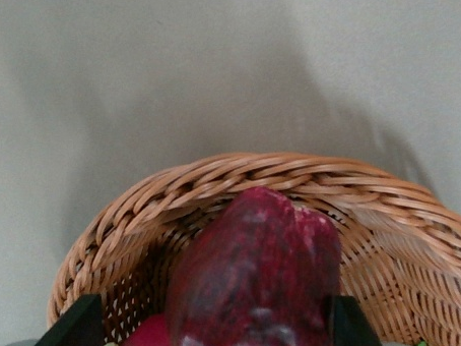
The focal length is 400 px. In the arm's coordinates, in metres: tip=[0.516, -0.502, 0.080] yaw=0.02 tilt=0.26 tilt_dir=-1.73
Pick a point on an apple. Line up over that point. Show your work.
Apple: at (254, 312)
Spot straight below the gripper: (218, 318)
Error right in the image ≈ 0.015 m
Error up in the image ≈ 0.019 m
Image right, in the arm's axes = (cos(yaw), sin(yaw)) = (cos(0.02), sin(0.02)) = (1.000, 0.020)
Image up, in the arm's axes = (-sin(yaw), cos(yaw)) = (-0.020, 1.000)
Move = error right * image right + error up * image up = 0.015 * (1.000, 0.020) + 0.019 * (-0.020, 1.000) = (0.015, 0.019) m
Goal = tip + move = (0.516, -0.502) + (0.015, 0.019) = (0.531, -0.483) m
Length of the move = sqrt(0.015^2 + 0.019^2) = 0.024 m
Lined up to begin with (within 0.02 m)? 0.024 >= 0.02, so no
